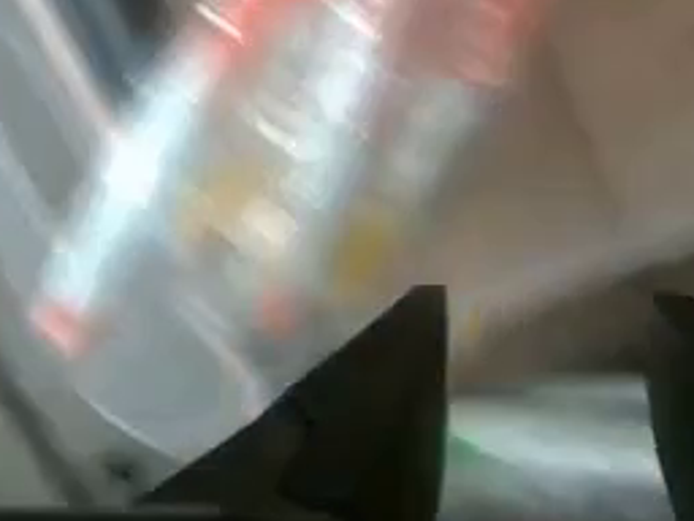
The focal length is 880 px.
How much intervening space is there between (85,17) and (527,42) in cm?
10.8

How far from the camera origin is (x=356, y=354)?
0.285 feet

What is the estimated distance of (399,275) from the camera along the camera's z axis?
0.765 feet

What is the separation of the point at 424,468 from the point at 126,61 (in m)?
0.169

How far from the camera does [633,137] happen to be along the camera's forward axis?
0.658 ft

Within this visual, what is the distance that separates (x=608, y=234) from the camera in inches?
8.41

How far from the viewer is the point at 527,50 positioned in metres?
0.201

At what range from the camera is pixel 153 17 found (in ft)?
0.762

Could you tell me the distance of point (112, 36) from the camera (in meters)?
0.224

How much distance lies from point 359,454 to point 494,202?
162 millimetres

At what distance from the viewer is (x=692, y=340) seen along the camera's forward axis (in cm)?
9.2

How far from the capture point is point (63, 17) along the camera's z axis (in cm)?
22.6

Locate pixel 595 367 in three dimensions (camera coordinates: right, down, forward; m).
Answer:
(0.066, 0.029, 0.231)

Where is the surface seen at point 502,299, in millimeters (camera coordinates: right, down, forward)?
(42, 10, 234)

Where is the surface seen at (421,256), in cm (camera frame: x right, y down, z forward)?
(2.1, -0.1, 23.7)

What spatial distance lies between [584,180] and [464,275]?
1.71 inches
